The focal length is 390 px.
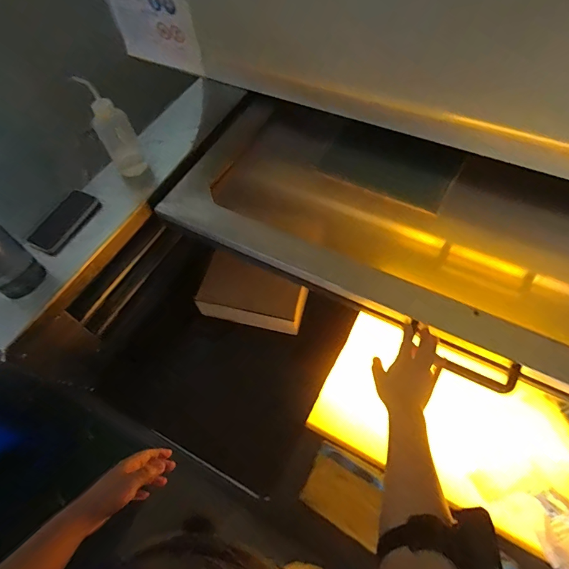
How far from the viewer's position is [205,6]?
67.6cm

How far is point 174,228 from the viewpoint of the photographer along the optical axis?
39.08 inches

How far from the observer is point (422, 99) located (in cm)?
79.7

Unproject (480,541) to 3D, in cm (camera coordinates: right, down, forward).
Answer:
(19.3, 25.3, 38.4)

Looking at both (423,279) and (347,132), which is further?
(347,132)

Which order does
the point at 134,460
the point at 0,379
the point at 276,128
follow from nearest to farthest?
the point at 134,460, the point at 276,128, the point at 0,379

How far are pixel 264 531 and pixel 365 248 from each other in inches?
25.08

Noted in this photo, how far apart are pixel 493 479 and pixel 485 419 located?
0.137 m

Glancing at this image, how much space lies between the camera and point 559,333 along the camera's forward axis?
2.545 feet

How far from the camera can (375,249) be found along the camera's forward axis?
0.887 metres

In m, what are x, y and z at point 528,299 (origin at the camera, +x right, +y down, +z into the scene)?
(0.502, 0.031, 0.802)

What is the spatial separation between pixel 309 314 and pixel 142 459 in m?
0.530

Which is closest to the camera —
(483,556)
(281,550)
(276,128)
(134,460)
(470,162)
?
(483,556)

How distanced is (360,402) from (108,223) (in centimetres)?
68.0

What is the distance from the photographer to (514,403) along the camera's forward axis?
847 millimetres

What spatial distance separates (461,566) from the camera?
37.2cm

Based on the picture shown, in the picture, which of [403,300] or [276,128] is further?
[276,128]

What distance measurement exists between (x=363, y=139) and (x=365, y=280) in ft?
1.224

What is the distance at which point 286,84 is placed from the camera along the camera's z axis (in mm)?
835

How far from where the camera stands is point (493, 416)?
853 millimetres

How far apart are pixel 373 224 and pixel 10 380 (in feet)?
3.789

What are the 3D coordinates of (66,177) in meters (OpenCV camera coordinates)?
(-0.776, -0.383, 1.389)
